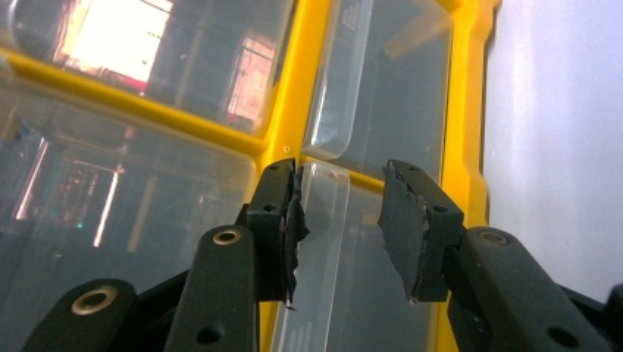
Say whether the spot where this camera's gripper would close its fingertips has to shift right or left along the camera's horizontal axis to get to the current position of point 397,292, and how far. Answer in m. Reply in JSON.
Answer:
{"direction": "right", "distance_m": 0.026}

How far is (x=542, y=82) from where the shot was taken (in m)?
0.155

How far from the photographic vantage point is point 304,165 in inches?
4.52

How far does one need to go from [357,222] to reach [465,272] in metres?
0.064

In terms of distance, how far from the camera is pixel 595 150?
0.129 metres

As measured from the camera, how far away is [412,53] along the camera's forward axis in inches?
6.43

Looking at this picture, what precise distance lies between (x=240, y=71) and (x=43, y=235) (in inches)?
3.03

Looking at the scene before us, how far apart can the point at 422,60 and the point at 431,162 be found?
0.054m

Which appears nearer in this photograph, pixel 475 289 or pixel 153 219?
pixel 475 289

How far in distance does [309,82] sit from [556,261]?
124 mm

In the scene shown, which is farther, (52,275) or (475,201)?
(475,201)

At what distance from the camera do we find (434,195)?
80 millimetres

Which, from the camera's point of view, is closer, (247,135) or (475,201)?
(247,135)

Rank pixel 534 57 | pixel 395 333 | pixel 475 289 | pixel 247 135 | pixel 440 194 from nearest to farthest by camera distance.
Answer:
1. pixel 475 289
2. pixel 440 194
3. pixel 247 135
4. pixel 395 333
5. pixel 534 57

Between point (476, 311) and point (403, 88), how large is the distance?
119 millimetres

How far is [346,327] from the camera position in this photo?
118mm

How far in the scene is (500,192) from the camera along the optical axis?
0.520ft

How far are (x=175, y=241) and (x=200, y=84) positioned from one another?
52 mm

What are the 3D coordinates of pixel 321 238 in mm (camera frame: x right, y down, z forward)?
(3, 21, 110)

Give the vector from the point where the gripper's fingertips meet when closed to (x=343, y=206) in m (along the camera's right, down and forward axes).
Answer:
(0.002, 0.003, 0.001)

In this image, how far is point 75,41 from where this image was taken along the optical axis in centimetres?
9.0

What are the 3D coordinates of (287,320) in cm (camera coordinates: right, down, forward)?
(-0.8, 4.6, 10.2)

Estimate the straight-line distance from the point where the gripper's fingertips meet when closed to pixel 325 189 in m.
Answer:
0.005

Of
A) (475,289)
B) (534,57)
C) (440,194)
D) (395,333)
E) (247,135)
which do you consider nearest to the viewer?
(475,289)

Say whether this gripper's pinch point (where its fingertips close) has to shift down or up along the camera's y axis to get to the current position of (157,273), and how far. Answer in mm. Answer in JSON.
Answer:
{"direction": "down", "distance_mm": 18}

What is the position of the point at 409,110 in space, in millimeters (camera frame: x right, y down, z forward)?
(48, -32, 156)

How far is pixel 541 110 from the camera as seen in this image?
152mm
